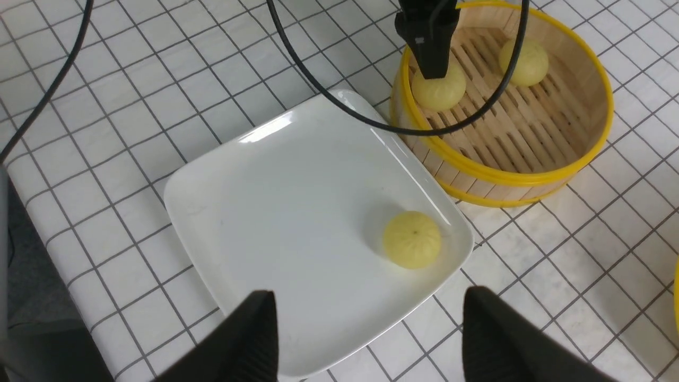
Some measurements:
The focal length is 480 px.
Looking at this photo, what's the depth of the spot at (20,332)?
0.606 metres.

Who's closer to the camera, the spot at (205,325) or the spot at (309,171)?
The spot at (205,325).

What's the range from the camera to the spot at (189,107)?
0.536 metres.

